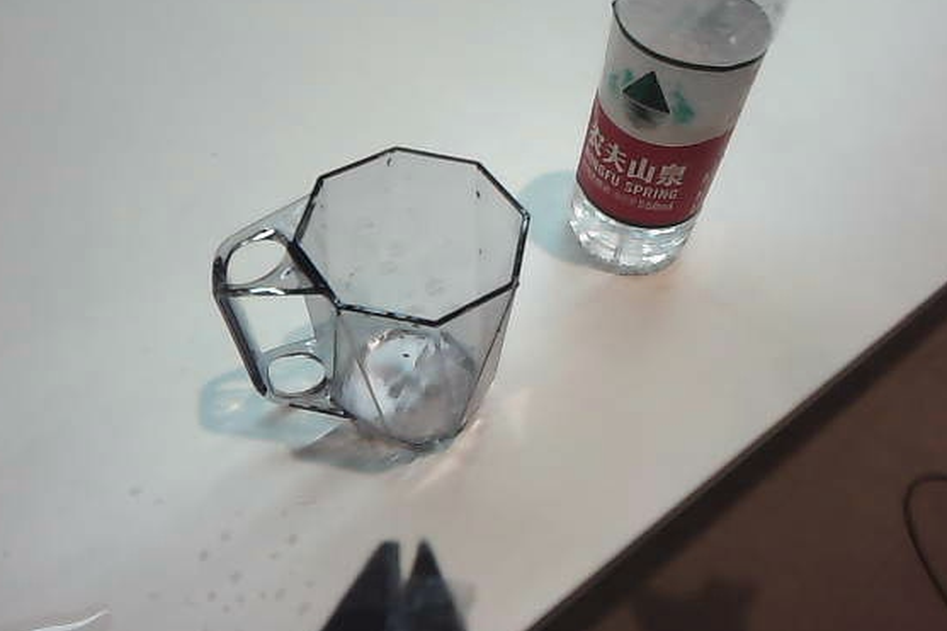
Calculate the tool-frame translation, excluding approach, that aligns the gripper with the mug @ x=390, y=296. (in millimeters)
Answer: Move 30 millimeters to the left and 88 millimeters down.
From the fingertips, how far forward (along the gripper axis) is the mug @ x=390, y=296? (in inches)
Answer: 8.2 inches or so.
